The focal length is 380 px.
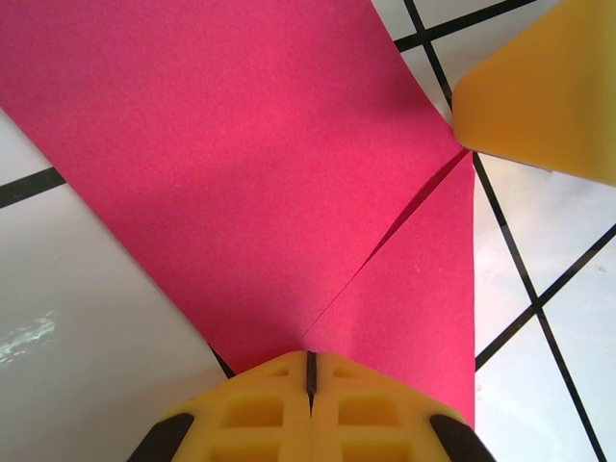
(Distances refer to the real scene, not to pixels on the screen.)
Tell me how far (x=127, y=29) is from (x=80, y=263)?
0.053 metres

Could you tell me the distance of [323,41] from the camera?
0.105 m

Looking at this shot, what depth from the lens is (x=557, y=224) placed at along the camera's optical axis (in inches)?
5.62

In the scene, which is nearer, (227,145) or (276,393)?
(276,393)

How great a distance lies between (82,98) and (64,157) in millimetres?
13

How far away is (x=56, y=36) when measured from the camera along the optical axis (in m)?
0.079

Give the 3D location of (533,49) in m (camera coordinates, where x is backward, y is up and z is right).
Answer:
(-0.074, 0.036, 0.044)

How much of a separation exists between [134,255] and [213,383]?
0.034 meters

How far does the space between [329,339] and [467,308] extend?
0.163 feet

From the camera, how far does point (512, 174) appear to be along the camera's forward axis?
0.440 feet

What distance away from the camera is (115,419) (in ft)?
0.259

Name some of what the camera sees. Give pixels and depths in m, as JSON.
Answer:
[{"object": "pink sheet", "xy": [250, 164], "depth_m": 0.094}]

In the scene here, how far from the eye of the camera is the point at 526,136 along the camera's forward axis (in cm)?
8.0

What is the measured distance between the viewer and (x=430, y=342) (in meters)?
0.114

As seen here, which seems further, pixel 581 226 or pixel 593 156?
pixel 581 226

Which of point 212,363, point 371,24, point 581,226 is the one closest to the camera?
point 212,363

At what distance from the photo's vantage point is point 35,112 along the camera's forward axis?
0.076 meters

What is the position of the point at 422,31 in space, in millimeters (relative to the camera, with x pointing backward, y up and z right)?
(-121, 65, 37)
